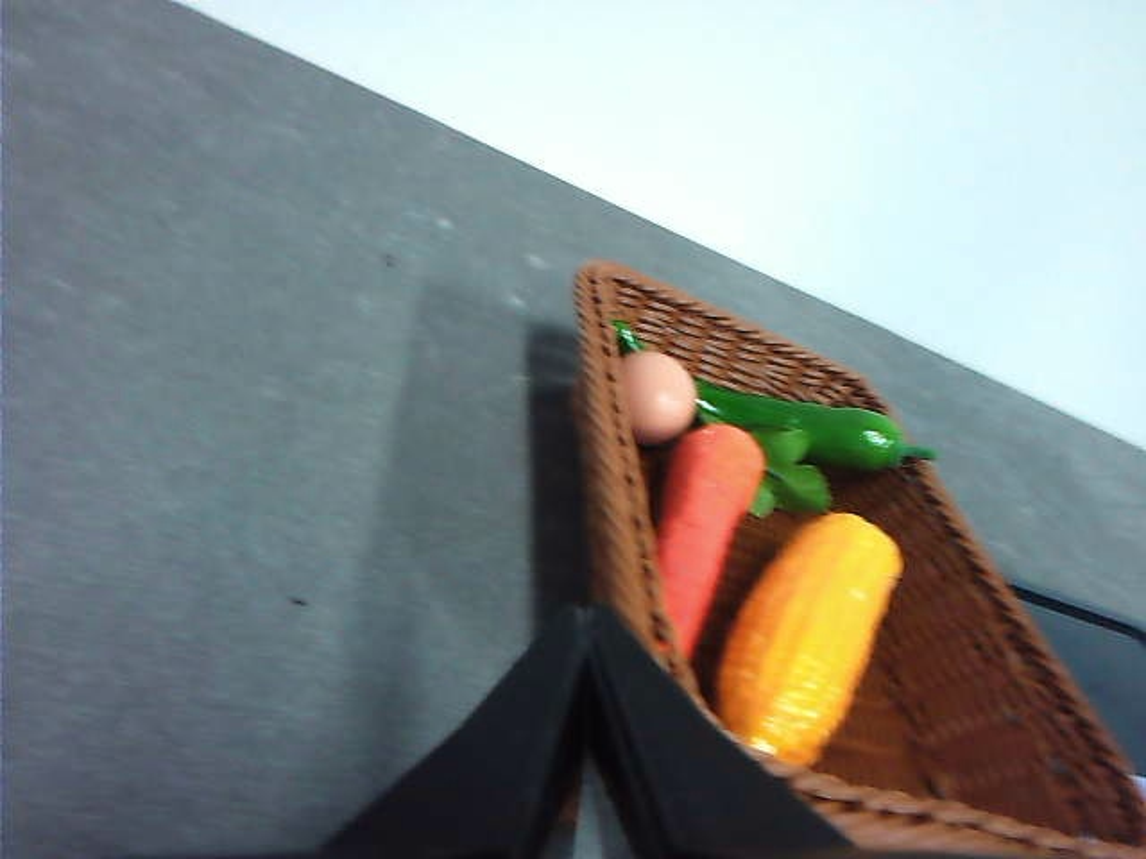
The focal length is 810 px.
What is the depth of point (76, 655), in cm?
21.0
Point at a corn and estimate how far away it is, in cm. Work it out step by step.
Location: (797, 652)
Endpoints: (744, 605), (867, 658)
Size in the image = √((867 - 744)² + (658 - 605)²) = 134 px
Real size ≈ 4.5 cm
Depth = focal length × real size / size in the image = 810 × 4.5 / 134 = 27.2 cm
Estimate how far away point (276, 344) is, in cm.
34.9
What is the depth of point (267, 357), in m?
0.340
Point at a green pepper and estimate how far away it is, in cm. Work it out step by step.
Location: (846, 437)
Endpoints: (699, 410), (933, 453)
Size in the image = √((933 - 699)² + (453 - 410)²) = 238 px
Real size ≈ 12.2 cm
Depth = focal length × real size / size in the image = 810 × 12.2 / 238 = 41.5 cm
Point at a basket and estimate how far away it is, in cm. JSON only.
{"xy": [969, 747], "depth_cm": 30.9}
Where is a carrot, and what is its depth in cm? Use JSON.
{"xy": [718, 460], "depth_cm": 34.0}
